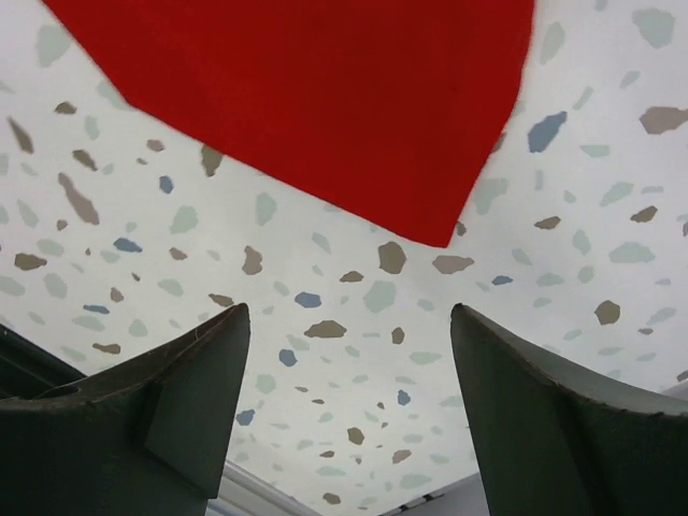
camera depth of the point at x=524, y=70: 19 centimeters
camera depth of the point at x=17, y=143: 21 centimeters
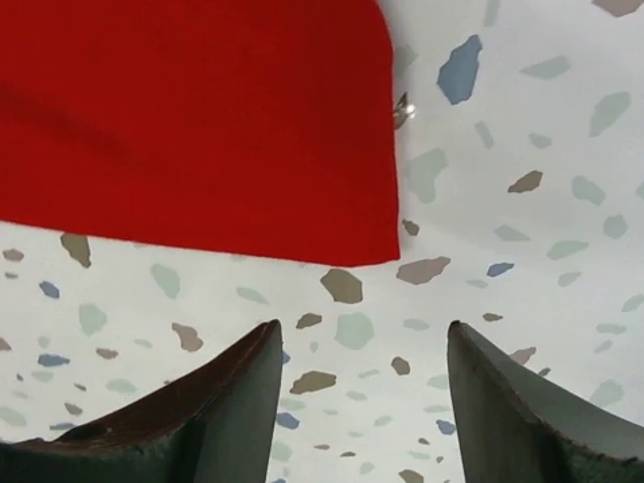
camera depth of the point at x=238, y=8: 16 centimeters
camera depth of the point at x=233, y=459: 9 centimeters
